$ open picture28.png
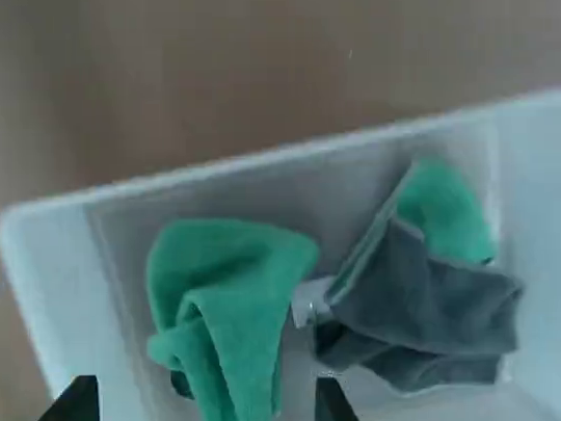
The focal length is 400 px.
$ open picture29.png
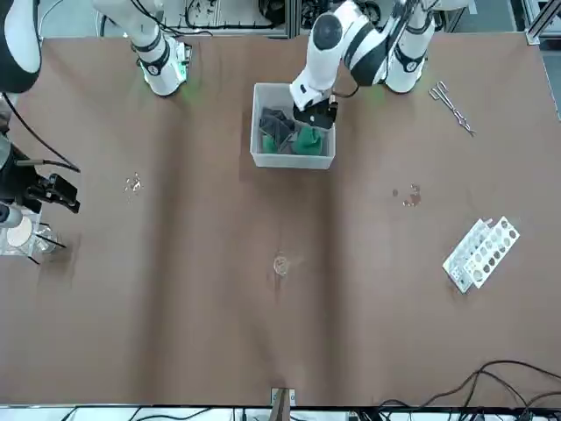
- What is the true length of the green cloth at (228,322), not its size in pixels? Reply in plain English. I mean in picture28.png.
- At its longest, the green cloth at (228,322) measures roughly 123 millimeters.
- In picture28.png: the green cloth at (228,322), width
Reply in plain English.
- The width across the green cloth at (228,322) works out to 87 millimeters.
